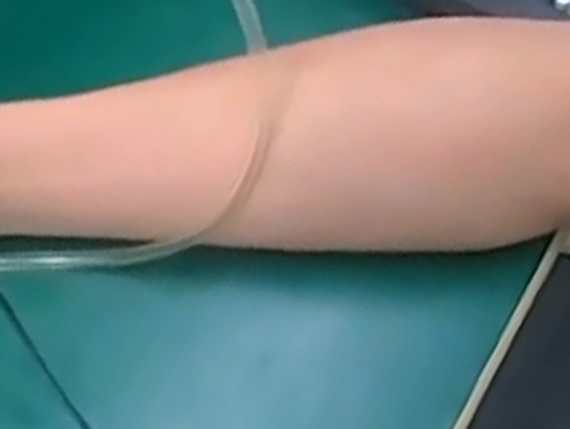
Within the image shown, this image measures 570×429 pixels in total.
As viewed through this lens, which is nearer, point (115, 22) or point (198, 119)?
point (198, 119)

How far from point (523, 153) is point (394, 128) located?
46 millimetres

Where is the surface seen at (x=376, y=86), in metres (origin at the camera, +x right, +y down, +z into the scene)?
(0.032, -0.045, 0.389)

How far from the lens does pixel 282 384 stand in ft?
1.389

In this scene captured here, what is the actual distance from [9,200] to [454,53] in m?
0.171

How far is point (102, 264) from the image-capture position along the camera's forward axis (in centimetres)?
42.1

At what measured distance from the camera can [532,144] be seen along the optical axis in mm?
394

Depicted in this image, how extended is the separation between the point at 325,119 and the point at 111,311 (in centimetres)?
11.0

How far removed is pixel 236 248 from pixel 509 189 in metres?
0.103

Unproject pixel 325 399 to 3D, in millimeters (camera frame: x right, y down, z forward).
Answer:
(15, 69, 424)

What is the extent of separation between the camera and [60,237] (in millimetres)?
418

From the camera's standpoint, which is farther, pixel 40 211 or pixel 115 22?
pixel 115 22

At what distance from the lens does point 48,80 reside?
47.5 cm

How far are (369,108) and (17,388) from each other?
167 mm

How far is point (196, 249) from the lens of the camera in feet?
1.411

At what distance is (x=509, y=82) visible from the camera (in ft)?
1.272

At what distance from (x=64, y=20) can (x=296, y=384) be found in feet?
0.591

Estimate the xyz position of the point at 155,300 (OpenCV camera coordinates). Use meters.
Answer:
(-0.050, 0.033, 0.422)

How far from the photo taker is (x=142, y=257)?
0.424m

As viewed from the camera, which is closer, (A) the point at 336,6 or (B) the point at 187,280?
(B) the point at 187,280

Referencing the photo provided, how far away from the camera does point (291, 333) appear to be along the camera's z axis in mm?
430
